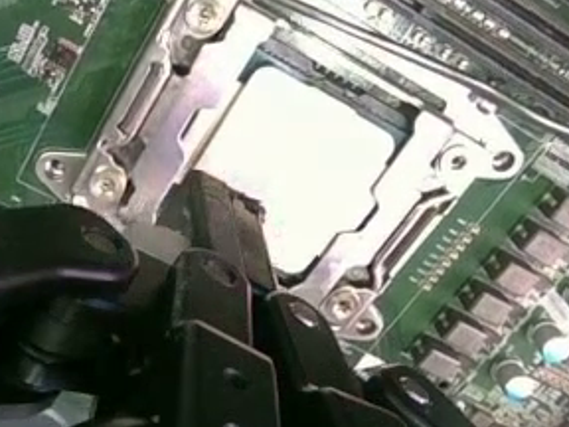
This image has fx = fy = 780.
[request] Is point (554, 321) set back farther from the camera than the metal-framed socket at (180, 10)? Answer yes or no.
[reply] yes
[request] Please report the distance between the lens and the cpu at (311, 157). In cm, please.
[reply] About 18.9 centimetres from the camera.
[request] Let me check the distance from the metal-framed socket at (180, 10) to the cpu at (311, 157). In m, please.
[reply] 0.045 metres or so.
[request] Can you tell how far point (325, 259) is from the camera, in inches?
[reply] It's about 8.0 inches away.
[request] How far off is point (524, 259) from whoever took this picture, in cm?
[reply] I'd estimate 21.6 centimetres.
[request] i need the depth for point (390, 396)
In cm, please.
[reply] Estimated at 11.8 centimetres.
